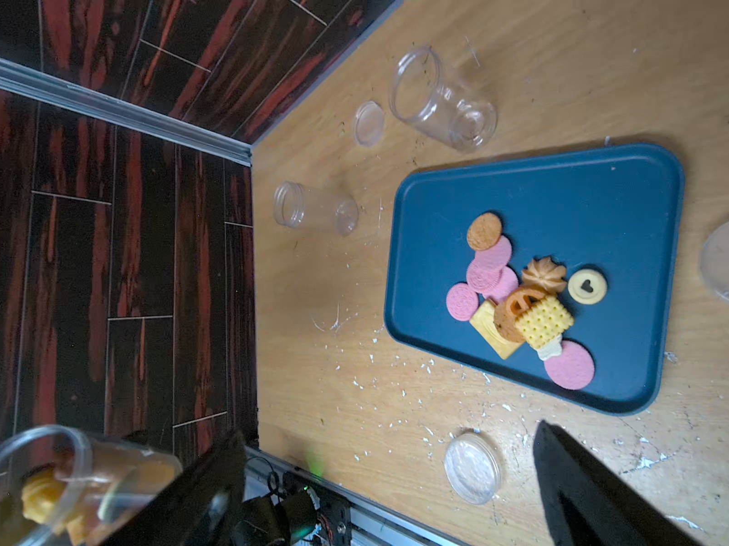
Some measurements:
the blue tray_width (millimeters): 304
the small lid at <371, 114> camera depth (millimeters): 505
